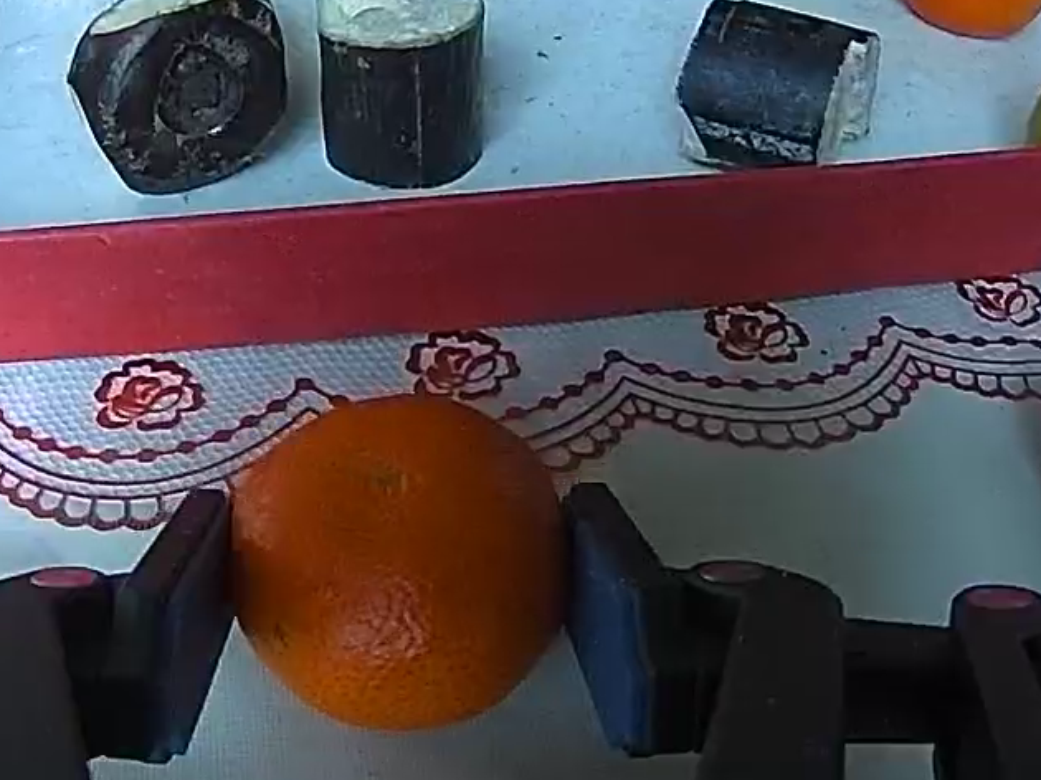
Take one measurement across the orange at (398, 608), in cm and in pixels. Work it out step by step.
Physical size ≈ 3.9 cm
Edges: (398, 395), (398, 732)
Size in the image = 732 − 395 = 337 px
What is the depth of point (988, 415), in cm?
19.2
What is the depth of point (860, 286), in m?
0.217
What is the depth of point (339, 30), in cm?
23.3
